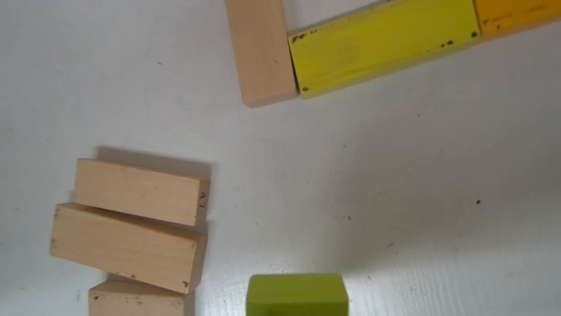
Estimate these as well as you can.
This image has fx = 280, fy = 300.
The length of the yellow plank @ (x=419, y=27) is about 9 cm.
